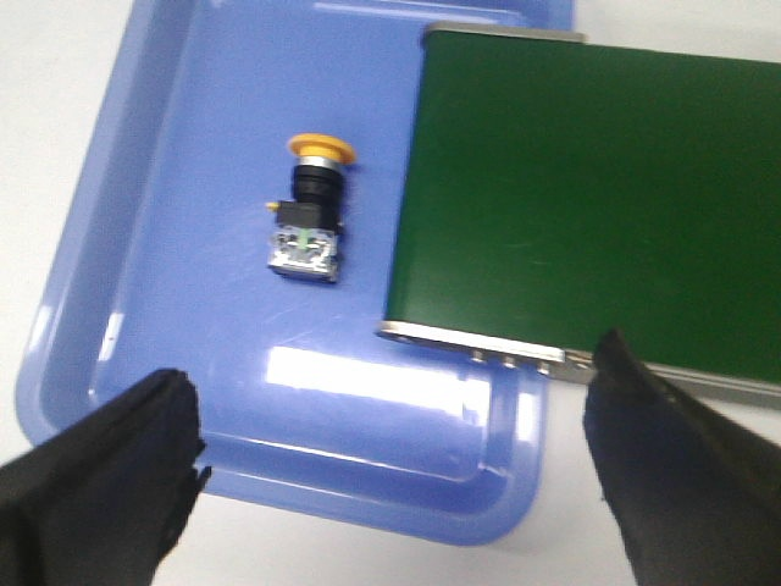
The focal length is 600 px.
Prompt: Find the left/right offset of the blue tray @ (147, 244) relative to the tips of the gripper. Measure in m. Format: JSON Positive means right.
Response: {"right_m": -0.137}

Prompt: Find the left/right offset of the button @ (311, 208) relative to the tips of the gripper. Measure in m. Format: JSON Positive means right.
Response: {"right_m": -0.039}

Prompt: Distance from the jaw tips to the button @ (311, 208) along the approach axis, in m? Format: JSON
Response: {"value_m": 0.211}

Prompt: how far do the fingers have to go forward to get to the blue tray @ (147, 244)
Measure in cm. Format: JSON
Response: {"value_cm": 23.5}

